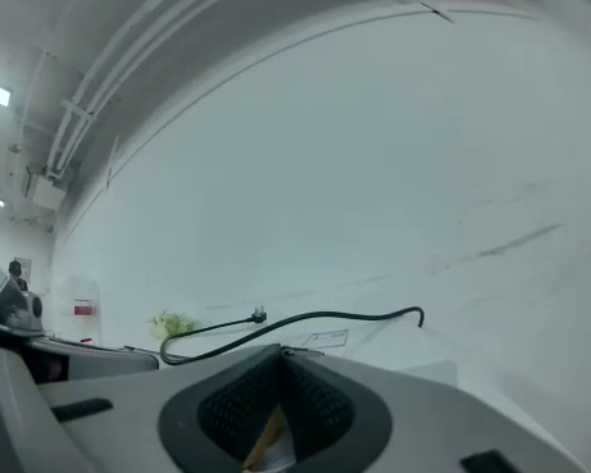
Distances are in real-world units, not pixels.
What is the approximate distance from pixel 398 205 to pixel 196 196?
0.719 meters

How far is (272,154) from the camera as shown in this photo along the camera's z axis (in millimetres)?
645

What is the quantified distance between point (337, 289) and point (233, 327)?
0.299 m

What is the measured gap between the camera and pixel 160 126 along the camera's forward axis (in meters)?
1.126

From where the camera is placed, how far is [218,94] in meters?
0.929

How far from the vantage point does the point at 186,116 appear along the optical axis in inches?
39.42

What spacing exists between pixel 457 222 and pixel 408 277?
7.29 inches

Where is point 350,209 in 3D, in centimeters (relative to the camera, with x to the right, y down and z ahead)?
(14.5, -7.1, 50.1)

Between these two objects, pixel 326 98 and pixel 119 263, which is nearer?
pixel 326 98

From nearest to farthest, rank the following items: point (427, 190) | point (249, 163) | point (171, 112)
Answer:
point (427, 190) → point (249, 163) → point (171, 112)

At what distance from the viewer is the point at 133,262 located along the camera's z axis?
0.803 meters

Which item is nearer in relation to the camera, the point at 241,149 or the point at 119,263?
the point at 241,149

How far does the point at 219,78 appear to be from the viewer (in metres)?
0.997

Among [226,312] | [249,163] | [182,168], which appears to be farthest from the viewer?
[182,168]

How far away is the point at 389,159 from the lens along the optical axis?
0.500 metres

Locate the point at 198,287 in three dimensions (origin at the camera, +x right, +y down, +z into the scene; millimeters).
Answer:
(-335, 176, 603)

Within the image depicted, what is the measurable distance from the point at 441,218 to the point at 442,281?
0.491ft

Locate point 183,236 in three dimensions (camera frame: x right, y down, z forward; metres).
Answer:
(-0.442, -0.004, 0.697)

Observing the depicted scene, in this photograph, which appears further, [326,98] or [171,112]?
[171,112]

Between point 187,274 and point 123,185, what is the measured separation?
113.1 centimetres

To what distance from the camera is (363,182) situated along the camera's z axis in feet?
1.667

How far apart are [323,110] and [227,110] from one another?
0.512 m

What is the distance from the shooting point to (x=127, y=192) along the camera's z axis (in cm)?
104.3
